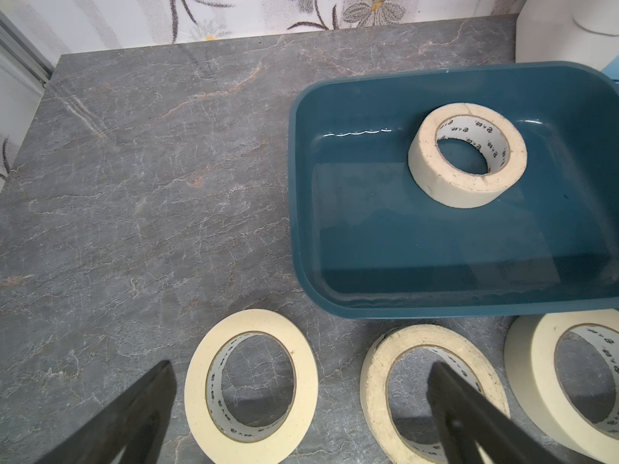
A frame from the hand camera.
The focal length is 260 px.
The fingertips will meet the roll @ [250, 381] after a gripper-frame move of 4.7 centimeters to the left, 15.2 centimeters down and 10.2 centimeters forward.
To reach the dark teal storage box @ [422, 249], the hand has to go right.
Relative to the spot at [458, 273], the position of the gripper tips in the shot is lower.
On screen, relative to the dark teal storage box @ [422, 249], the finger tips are lower.
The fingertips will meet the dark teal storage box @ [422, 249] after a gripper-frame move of 13.7 centimeters to the right, 6.1 centimeters down and 18.5 centimeters forward.
